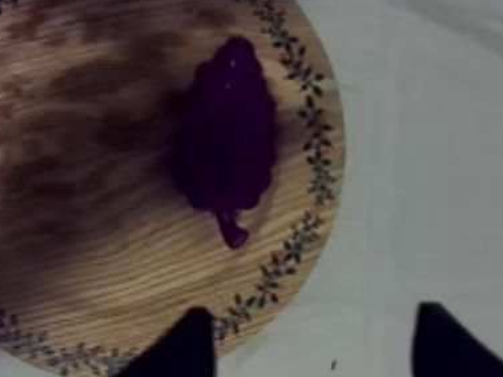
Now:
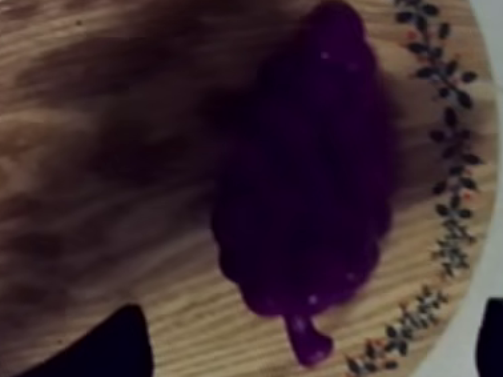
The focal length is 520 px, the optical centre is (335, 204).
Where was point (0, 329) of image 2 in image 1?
[23, 255]
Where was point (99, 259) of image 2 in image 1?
[97, 199]
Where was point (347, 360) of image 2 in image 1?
[261, 267]
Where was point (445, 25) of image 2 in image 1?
[302, 48]
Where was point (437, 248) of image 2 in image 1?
[310, 185]
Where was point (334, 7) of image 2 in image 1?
[236, 41]
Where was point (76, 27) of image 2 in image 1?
[88, 53]
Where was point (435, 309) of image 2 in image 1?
[316, 228]
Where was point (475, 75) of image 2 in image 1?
[323, 75]
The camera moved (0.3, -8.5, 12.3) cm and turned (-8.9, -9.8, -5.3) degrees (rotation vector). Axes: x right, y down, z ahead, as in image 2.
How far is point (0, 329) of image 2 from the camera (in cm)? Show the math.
Match in image 1: (23, 255)
Lens distortion: too large to triangulate
Depth: about 18.9 cm
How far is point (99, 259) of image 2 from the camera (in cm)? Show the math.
Match in image 1: (97, 199)
Lens distortion: too large to triangulate
Depth: about 19.4 cm
